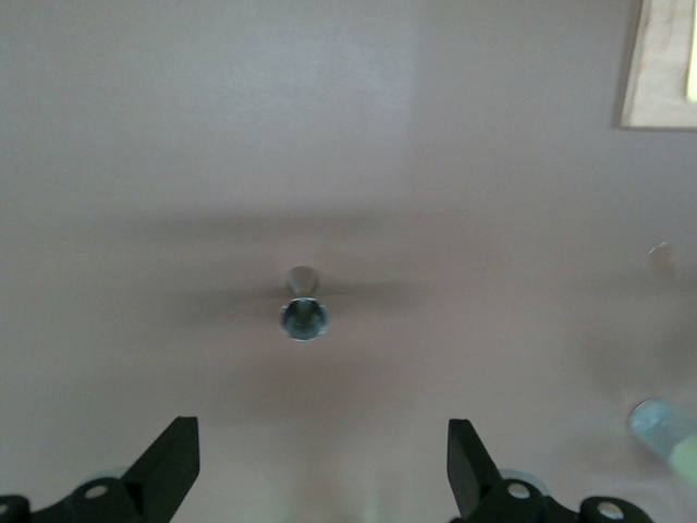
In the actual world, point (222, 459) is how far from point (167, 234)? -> Around 12.8 inches, point to point.
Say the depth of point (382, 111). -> Its depth is about 18.9 inches.
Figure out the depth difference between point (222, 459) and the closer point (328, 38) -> Point (222, 459) is farther by 5.5 inches.
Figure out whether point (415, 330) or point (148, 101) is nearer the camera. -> Point (148, 101) sits closer.
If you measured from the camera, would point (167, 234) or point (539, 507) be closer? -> Point (539, 507) sits closer.
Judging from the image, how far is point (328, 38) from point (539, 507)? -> Around 18.4 inches, point to point.
